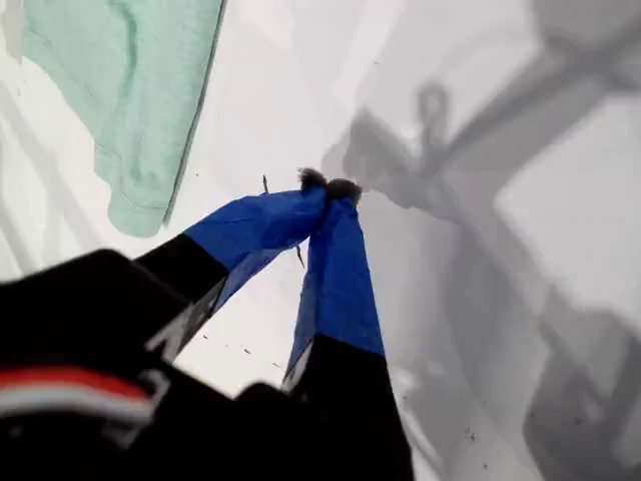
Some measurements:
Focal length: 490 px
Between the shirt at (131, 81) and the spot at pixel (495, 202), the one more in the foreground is the spot at pixel (495, 202).
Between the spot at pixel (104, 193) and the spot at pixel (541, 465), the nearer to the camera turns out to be the spot at pixel (541, 465).
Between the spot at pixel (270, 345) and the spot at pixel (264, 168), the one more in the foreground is the spot at pixel (264, 168).
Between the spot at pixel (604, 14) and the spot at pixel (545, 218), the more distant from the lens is the spot at pixel (545, 218).
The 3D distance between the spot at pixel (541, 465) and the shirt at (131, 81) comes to 10 in.
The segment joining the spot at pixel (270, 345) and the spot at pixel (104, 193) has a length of 7 in.
